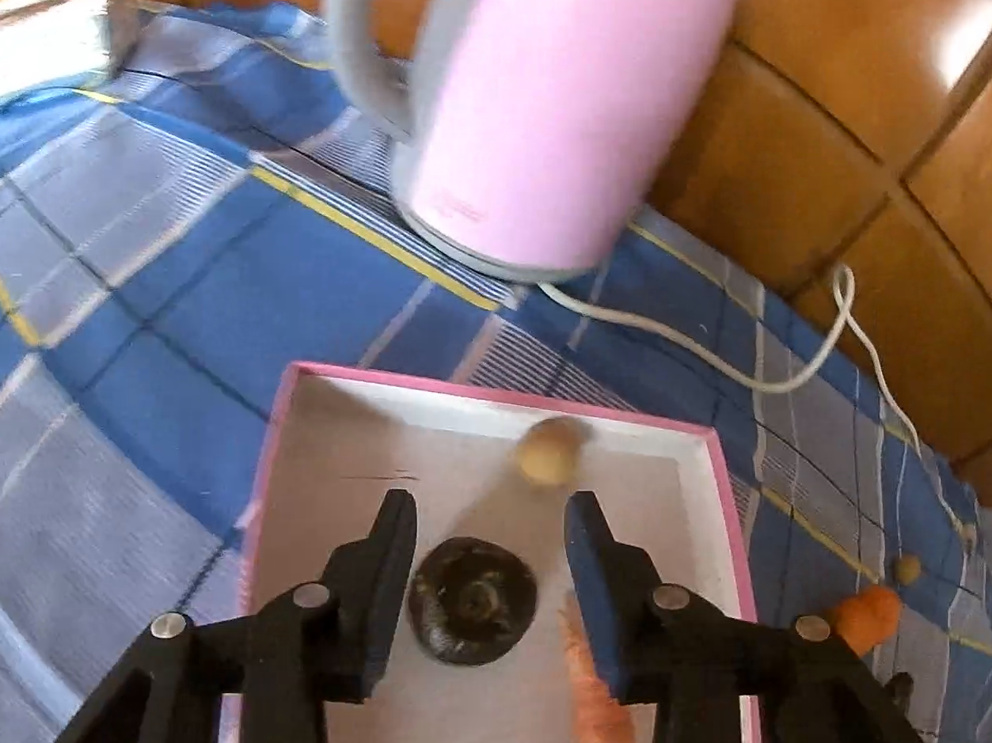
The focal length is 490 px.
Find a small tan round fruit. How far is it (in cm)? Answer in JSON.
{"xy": [549, 451], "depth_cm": 18.9}
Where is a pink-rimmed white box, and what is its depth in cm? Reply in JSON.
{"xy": [492, 399], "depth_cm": 18.4}
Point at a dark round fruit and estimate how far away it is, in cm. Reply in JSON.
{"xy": [474, 600], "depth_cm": 14.2}
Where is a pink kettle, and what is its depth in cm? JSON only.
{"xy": [572, 62], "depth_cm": 16.7}
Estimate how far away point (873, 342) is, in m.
0.37
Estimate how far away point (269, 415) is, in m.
0.18
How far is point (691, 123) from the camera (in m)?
0.33
